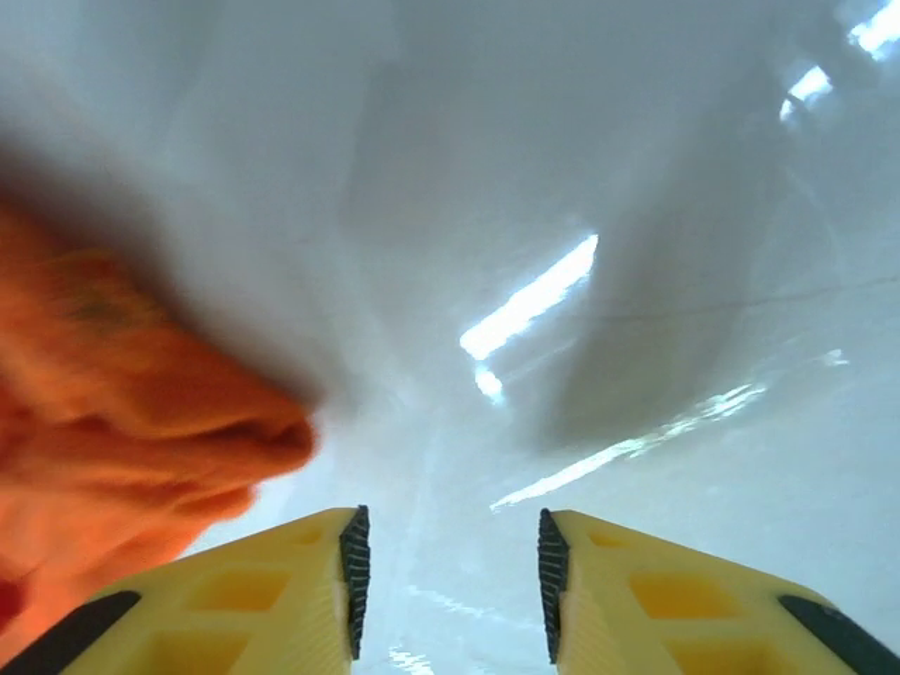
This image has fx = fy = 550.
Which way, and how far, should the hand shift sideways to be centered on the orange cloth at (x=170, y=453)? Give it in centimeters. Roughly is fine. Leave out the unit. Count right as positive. -5
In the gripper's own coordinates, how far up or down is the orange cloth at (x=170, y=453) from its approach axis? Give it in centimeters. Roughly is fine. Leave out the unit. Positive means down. -1
